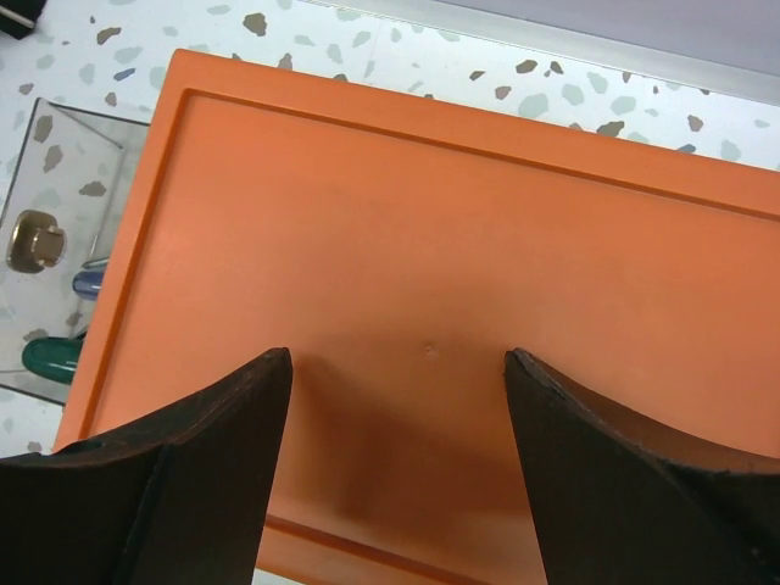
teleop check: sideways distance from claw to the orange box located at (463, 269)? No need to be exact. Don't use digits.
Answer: right: two centimetres
